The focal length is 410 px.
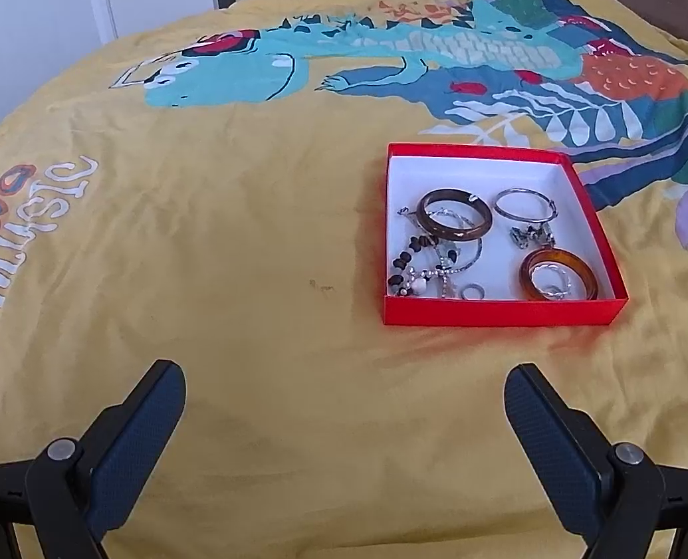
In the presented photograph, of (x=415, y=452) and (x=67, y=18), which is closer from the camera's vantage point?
(x=415, y=452)

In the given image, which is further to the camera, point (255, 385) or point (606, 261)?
point (606, 261)

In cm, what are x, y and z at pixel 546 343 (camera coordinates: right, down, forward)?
(16.1, 5.3, 29.6)

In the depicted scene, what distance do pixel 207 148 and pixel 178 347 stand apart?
0.30 meters

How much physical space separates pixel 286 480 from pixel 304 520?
2.9 centimetres

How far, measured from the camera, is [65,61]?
5.471 ft

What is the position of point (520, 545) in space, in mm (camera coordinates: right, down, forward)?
(107, 166, 197)

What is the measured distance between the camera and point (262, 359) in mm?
299

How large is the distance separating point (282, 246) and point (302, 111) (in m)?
0.27

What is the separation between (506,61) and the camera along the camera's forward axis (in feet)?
2.18

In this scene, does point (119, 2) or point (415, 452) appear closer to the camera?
point (415, 452)

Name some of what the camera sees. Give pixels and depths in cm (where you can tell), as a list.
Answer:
- dark brown bangle [453, 214]
- amber bangle [558, 274]
- red jewelry box [493, 312]: 29.6 cm
- silver bangle [524, 204]
- bead bracelet [409, 264]
- yellow dinosaur-print bedspread [235, 209]: 42.1 cm

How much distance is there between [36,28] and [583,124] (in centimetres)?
240.3

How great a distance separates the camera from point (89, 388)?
10.77 inches

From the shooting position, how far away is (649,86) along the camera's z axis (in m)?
0.50

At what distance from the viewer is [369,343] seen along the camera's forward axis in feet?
1.01

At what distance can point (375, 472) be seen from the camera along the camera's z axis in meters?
0.24

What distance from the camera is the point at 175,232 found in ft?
1.31
